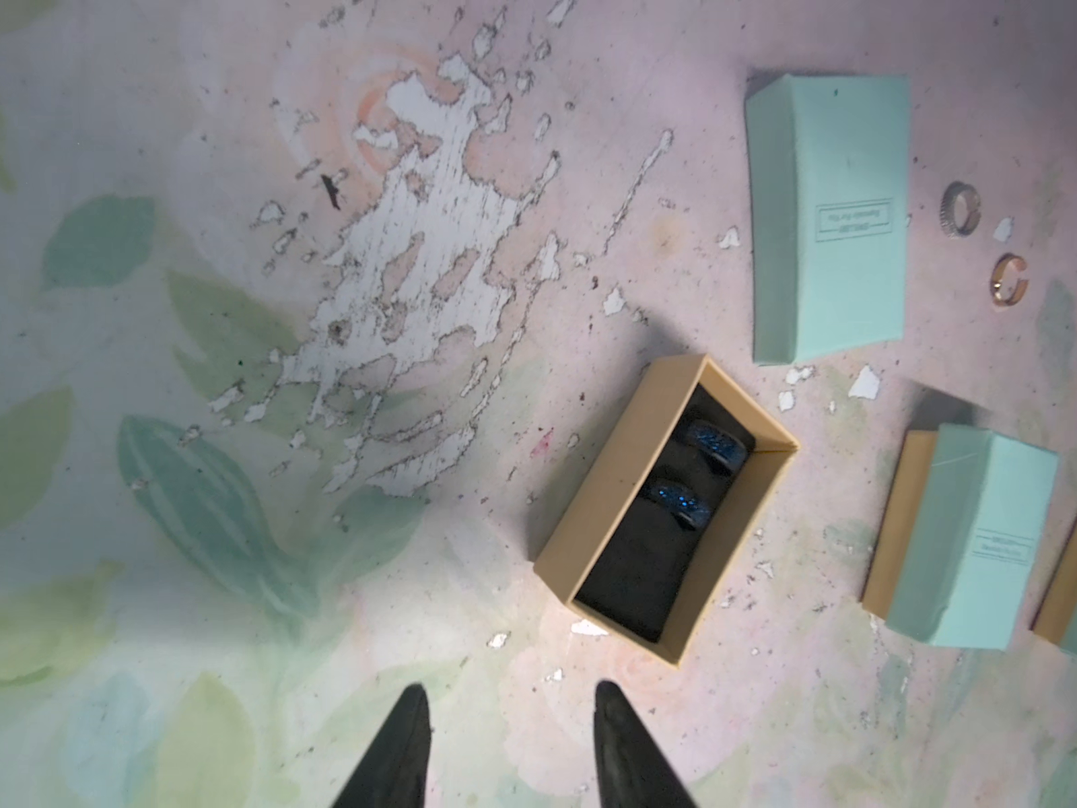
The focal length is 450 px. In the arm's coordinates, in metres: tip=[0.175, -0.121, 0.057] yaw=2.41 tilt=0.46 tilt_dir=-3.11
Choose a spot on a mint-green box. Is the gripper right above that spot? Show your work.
Mint-green box: at (980, 517)
Going straight down, the gripper lands at: (460, 586)
Offset right in the image ≈ 0.188 m
Offset up in the image ≈ 0.010 m
Image right, in the arm's axes = (cos(yaw), sin(yaw)) = (cos(2.41), sin(2.41)) = (-0.744, 0.668)
Image up, in the arm's axes = (-sin(yaw), cos(yaw)) = (-0.668, -0.744)
Move = offset right × image right + offset up × image up = 0.188 × (-0.744, 0.668) + 0.010 × (-0.668, -0.744) = (-0.147, 0.118) m
Target = tip + move = (0.175, -0.121) + (-0.147, 0.118) = (0.028, -0.003) m
Length of the move = √((-0.147)² + 0.118²) = 0.189 m
Lined up (within 0.02 m)? 0.189 ≥ 0.02, so no
